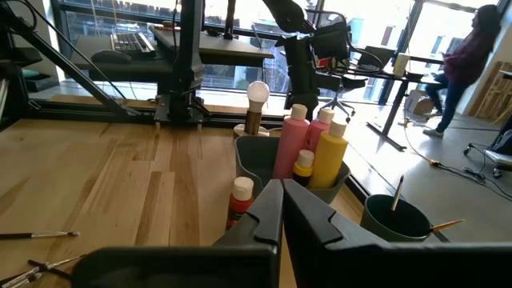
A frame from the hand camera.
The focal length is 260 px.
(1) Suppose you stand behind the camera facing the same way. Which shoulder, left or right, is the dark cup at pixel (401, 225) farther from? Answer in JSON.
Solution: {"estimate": "left"}
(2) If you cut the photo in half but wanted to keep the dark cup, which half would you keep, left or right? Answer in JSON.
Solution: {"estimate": "right"}
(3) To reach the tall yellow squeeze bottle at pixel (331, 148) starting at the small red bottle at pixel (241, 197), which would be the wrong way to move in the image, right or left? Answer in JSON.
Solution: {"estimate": "left"}
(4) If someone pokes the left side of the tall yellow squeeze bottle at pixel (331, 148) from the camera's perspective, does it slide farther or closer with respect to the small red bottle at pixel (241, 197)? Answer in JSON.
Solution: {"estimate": "farther"}
